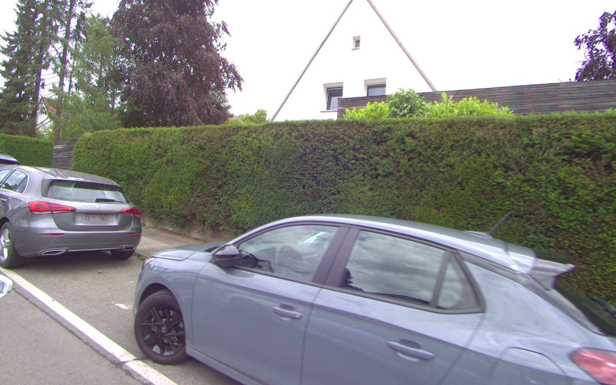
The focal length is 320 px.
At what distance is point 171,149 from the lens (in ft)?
26.5

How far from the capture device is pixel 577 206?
3752 mm

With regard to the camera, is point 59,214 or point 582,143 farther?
point 59,214

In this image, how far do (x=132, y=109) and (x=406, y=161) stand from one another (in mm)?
20881

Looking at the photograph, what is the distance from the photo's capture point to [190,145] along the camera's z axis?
764 cm

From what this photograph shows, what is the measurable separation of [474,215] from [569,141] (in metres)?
1.36

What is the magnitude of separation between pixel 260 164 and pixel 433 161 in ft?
10.9

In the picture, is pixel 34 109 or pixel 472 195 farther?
pixel 34 109

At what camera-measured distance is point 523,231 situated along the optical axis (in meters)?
4.03

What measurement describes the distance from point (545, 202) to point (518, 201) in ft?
0.92

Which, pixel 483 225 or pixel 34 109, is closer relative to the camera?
pixel 483 225

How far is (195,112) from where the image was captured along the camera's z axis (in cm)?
2126

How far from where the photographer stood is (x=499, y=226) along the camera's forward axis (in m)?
4.19

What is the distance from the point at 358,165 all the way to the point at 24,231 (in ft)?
16.0

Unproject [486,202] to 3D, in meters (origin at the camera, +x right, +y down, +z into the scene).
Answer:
(2.36, 0.02, 4.22)

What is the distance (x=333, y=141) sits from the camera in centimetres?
555

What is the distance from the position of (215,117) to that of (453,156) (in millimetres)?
21448

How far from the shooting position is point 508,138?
422cm

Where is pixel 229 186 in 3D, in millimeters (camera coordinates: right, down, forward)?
(-1719, -297, 6847)

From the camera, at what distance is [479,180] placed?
14.0ft

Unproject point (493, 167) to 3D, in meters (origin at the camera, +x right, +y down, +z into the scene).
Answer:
(2.45, -0.43, 4.20)

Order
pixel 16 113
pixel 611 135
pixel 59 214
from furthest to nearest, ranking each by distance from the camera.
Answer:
pixel 16 113
pixel 59 214
pixel 611 135

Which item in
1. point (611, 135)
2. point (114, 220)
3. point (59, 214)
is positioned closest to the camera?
point (611, 135)
